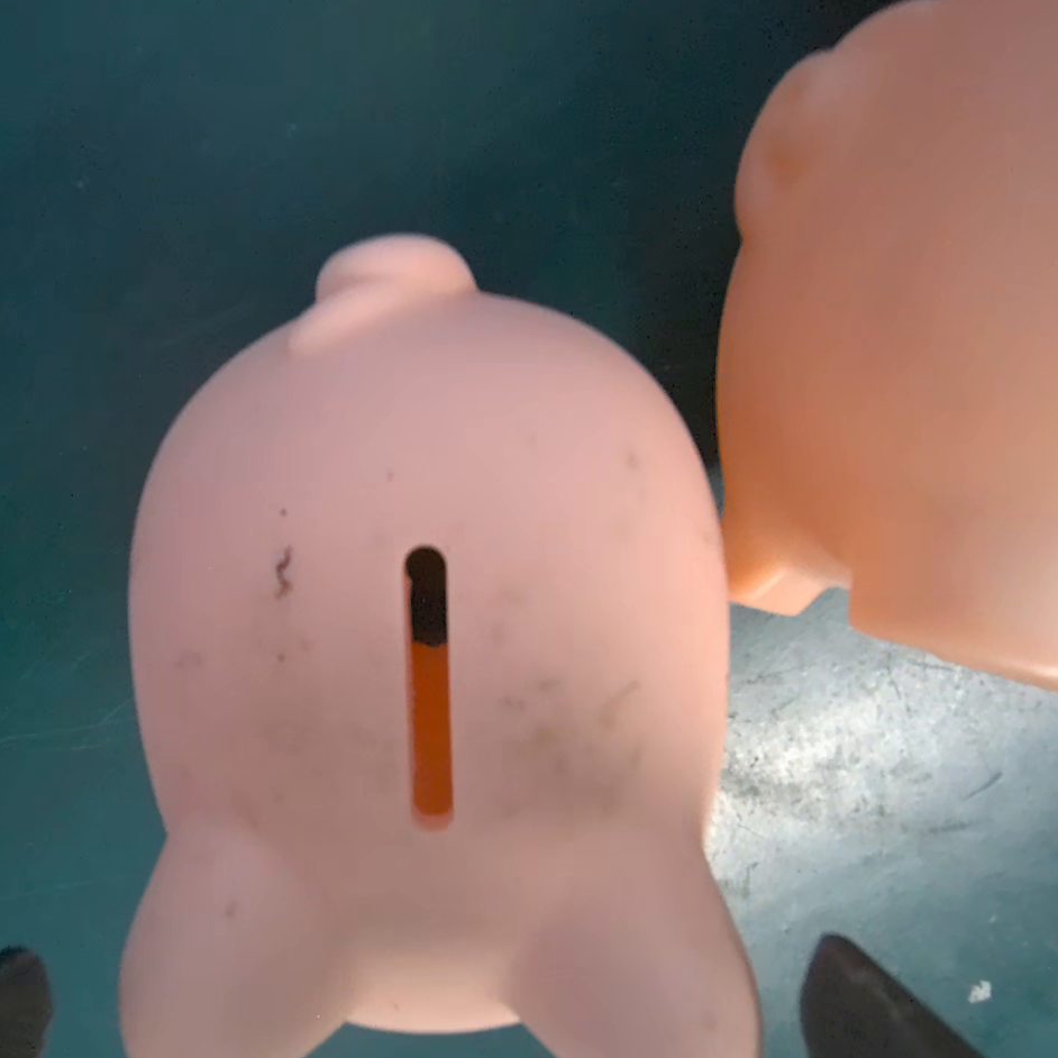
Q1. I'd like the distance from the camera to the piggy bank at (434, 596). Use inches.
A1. Approx. 4.0in.

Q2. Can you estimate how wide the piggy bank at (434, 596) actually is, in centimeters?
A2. Approx. 8.2cm.

